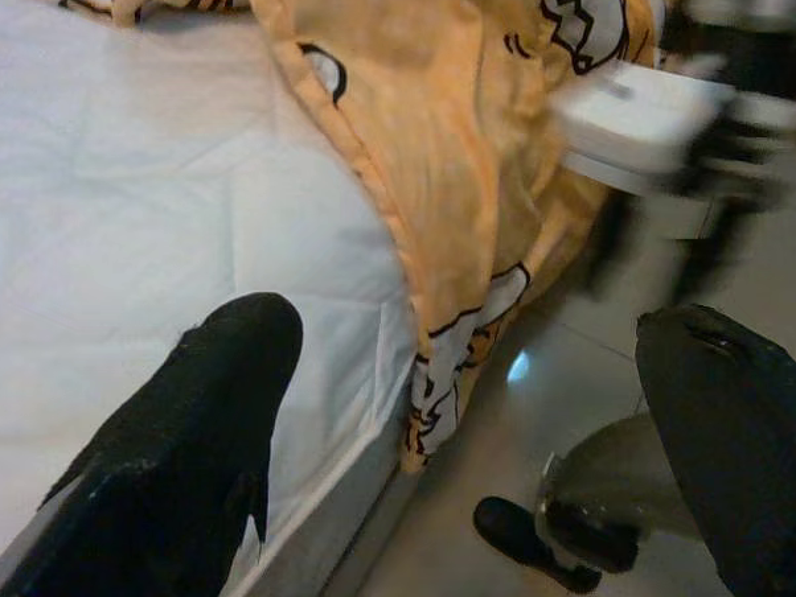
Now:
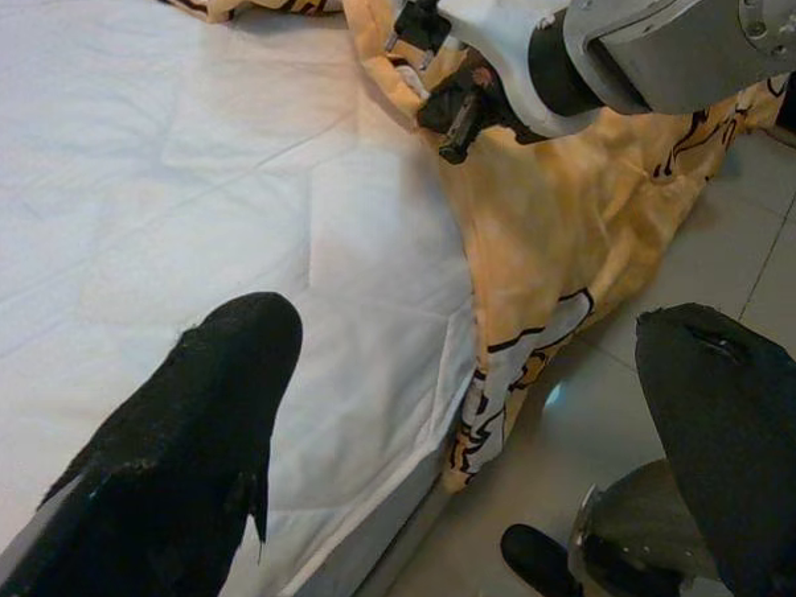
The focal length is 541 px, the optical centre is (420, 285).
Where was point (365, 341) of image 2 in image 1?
hidden
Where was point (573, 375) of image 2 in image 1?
[530, 348]
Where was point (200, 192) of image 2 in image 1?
[117, 203]
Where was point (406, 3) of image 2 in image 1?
moved
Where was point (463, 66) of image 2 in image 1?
moved
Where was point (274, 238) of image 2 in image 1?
[196, 243]
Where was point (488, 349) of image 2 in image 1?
[429, 334]
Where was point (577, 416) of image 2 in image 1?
[536, 387]
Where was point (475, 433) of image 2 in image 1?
[425, 416]
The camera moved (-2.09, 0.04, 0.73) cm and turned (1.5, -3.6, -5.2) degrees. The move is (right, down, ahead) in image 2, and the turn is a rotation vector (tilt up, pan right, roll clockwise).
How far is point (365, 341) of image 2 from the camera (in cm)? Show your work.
Match in image 1: hidden, so can't triangulate
Estimated depth ≈ 27.9 cm
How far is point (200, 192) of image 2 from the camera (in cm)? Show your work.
Match in image 1: (117, 203)
Lens distortion: small
With the camera's turn undone = (117, 203) rotated by (-1.5, 3.6, 5.2) degrees = (169, 195)
Parallax in x = 169 - 200 = -31 px
Pixels from centre = 169 - 420 = -251 px
Depth = (focal length × move right - pixels from centre × move ahead) / parallax = (541 × (-2.09) - (-251) × 0.73) / (-31) = (-1130.69 - (-183.23)) / (-31) = -947.46 / (-31) = 30.6 cm
